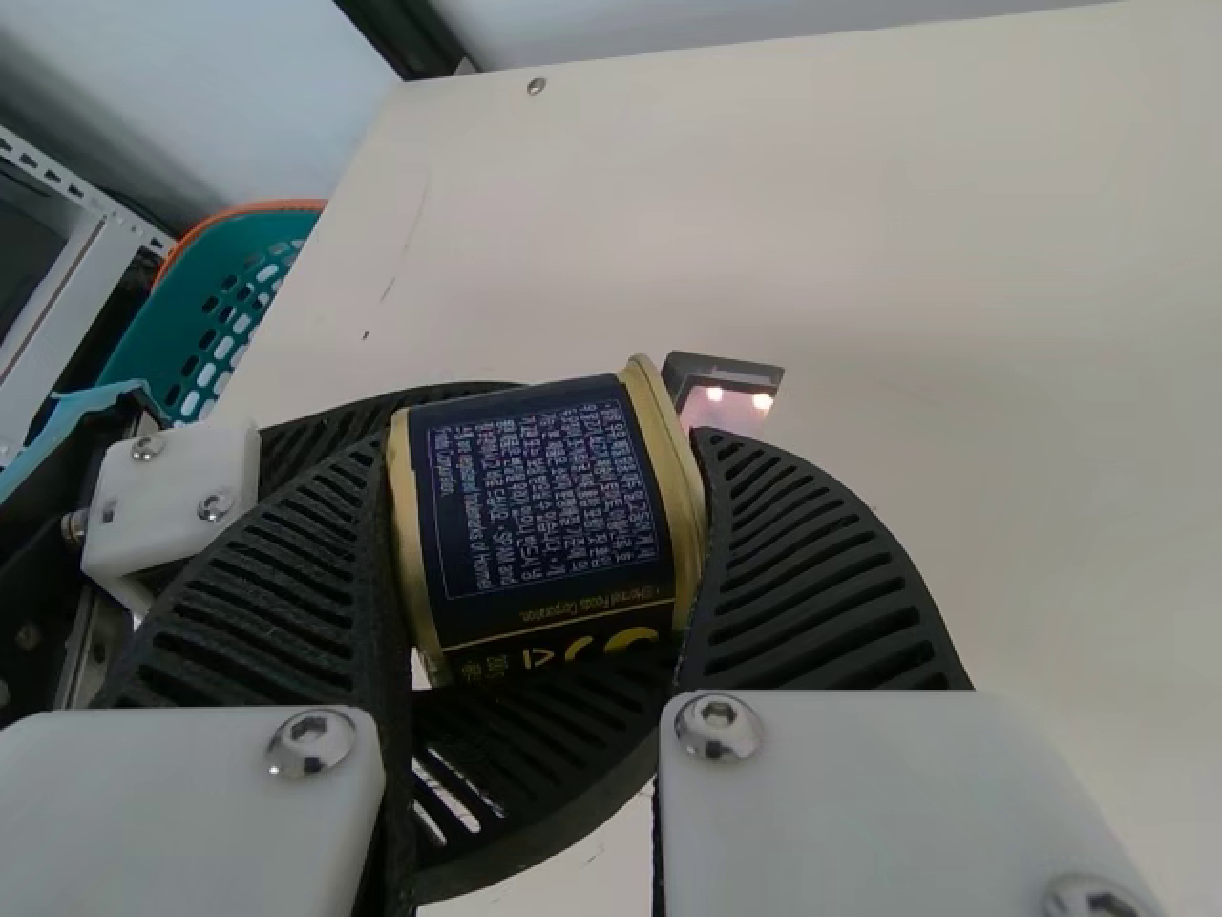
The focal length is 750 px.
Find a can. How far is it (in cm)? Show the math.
Location: (554, 524)
Edges: (517, 389), (578, 655)
Size in the image = sqrt((578 - 517)^2 + (655 - 389)^2) = 273 px
Real size ≈ 4.3 cm
Depth = focal length * real size / size in the image = 750 * 4.3 / 273 = 11.8 cm
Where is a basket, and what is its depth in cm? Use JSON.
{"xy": [218, 281], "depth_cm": 80.2}
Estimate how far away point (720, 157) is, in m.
0.404
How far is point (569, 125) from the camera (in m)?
0.477
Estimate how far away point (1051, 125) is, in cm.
31.9
